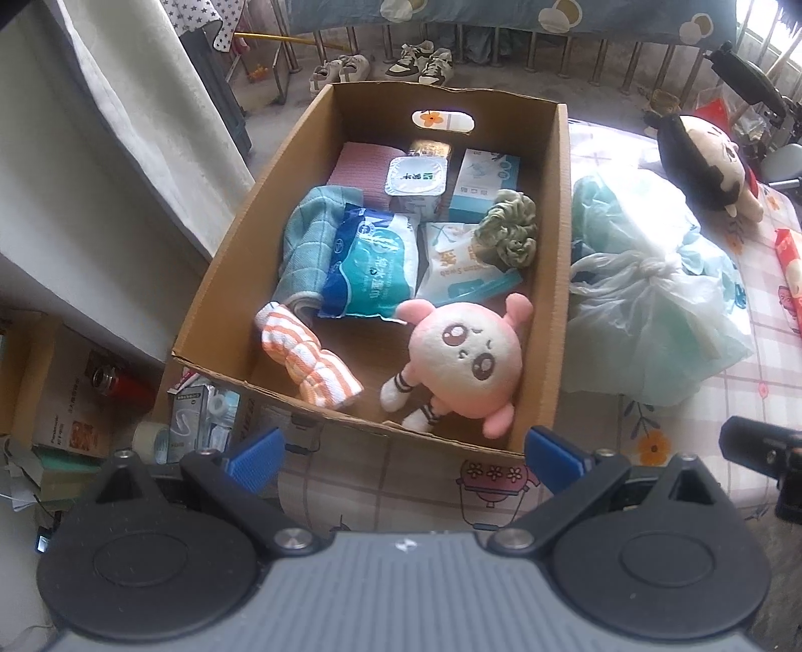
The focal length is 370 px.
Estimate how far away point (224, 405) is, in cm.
70.0
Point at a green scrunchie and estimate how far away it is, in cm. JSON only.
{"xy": [509, 228], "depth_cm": 33.0}
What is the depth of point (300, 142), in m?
0.35
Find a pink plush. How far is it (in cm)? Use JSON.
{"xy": [466, 356], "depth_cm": 27.2}
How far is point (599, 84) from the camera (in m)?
1.13
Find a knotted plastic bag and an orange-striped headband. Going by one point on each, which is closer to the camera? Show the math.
Knotted plastic bag: pixel (646, 296), depth: about 22.8 cm
Orange-striped headband: pixel (310, 360), depth: about 31.0 cm
Depths: 22.8 < 31.0
Answer: knotted plastic bag
